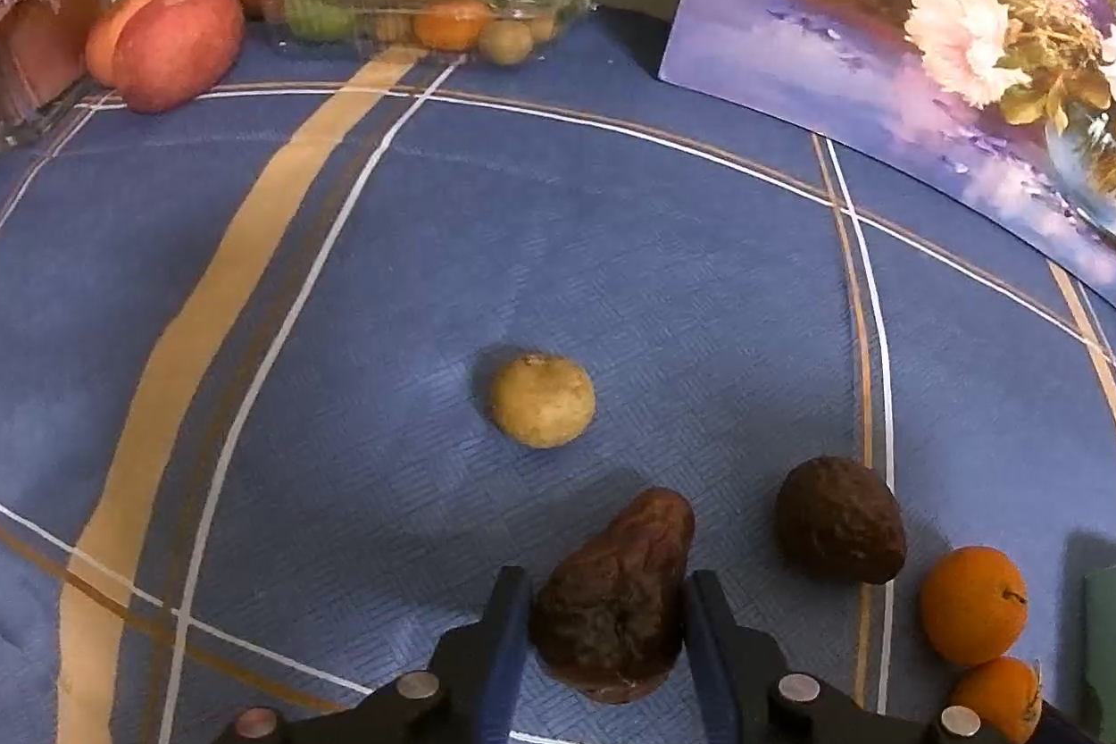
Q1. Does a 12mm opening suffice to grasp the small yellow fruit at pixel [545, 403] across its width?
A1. no

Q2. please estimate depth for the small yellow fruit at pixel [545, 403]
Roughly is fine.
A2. 132mm

